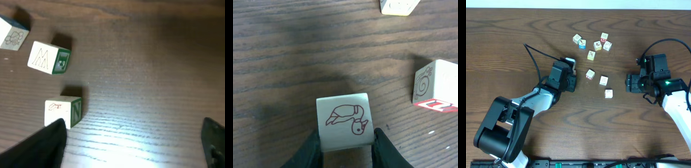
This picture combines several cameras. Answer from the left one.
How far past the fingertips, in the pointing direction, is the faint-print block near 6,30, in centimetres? 12.3 centimetres
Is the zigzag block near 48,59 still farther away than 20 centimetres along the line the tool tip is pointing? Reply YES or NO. NO
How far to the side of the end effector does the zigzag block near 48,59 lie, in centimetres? left: 8.9 centimetres
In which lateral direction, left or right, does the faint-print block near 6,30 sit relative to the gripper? left
